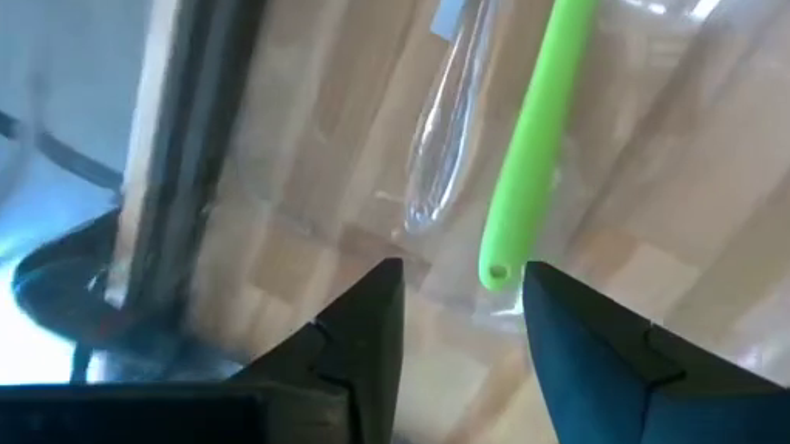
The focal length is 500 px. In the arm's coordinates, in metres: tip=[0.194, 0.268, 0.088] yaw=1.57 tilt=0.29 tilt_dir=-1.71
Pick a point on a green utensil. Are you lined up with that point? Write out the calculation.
Green utensil: pixel (541, 127)
Going straight down, the gripper lands at: (511, 181)
Offset right in the image ≈ 0.010 m
Offset up in the image ≈ 0.021 m
Image right, in the arm's axes = (cos(yaw), sin(yaw)) = (cos(1.57), sin(1.57)) = (0.001, 1.000)
Image up, in the arm's axes = (-sin(yaw), cos(yaw)) = (-1.000, 0.001)
Move = offset right × image right + offset up × image up = 0.010 × (0.001, 1.000) + 0.021 × (-1.000, 0.001) = (-0.021, 0.010) m
Goal = tip + move = (0.194, 0.268) + (-0.021, 0.010) = (0.173, 0.278) m
Distance to move = √((-0.021)² + 0.010²) = 0.023 m
Lined up (within 0.02 m)? 0.023 ≥ 0.02, so no
